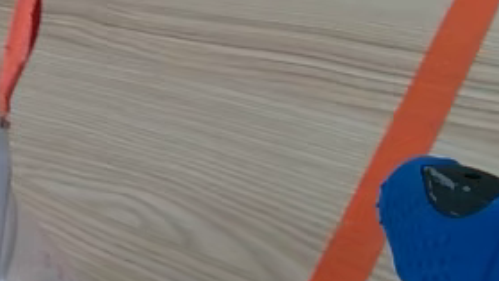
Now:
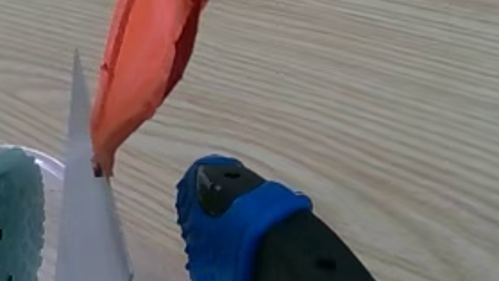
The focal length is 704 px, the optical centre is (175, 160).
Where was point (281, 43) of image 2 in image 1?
[171, 121]
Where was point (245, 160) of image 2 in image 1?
[136, 201]
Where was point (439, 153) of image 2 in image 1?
[270, 195]
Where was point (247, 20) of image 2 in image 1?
[149, 105]
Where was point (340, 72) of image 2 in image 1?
[210, 141]
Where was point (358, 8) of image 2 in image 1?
[227, 98]
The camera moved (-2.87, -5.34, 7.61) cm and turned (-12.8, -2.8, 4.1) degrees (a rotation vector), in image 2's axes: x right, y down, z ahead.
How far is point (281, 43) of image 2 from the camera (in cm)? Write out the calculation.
Match in image 1: (171, 121)
Lens distortion: small
Without the rotation = (171, 121) rotated by (12.8, 2.8, -4.1) degrees = (197, -42)
Disparity in y = -42 − 43 = -85 px
Pixels from centre = -42 − 160 = -202 px
Depth = (focal length × move down − pixels from centre × move ahead) / disparity = (704 × (-5.34) − (-202) × 7.61) / (-85) = (-3759.36 − (-1537.22)) / (-85) = -2222.14 / (-85) = 26.1 cm
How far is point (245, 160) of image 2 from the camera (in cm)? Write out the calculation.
Match in image 1: (136, 201)
Lens distortion: small
Without the rotation = (136, 201) rotated by (12.8, 2.8, -4.1) degrees = (168, 44)
Disparity in y = 44 − 160 = -116 px
Pixels from centre = 44 − 160 = -116 px
Depth = (focal length × move down − pixels from centre × move ahead) / disparity = (704 × (-5.34) − (-116) × 7.61) / (-116) = (-3759.36 − (-882.76)) / (-116) = -2876.6 / (-116) = 24.8 cm
